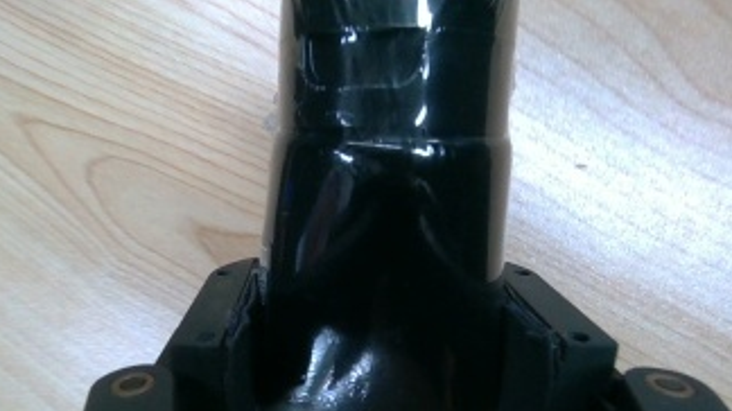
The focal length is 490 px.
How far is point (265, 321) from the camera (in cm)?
8.5
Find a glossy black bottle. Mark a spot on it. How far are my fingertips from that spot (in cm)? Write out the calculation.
Where the fingertips would meet: at (365, 296), depth ≈ 11.2 cm
Glossy black bottle: at (376, 378), depth ≈ 7.7 cm
Ahead = object depth - fingertip depth = 7.7 - 11.2 = -3.5 cm
Right of the fingertips ≈ -0.1 cm
Down from the fingertips ≈ 1.1 cm
Total distance = sqrt(ahead^2 + right^2 + down^2) = sqrt((-3.5)^2 + (-0.1)^2 + 1.1^2) = 3.7 cm
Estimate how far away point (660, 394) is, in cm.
6.5
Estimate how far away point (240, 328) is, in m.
0.077
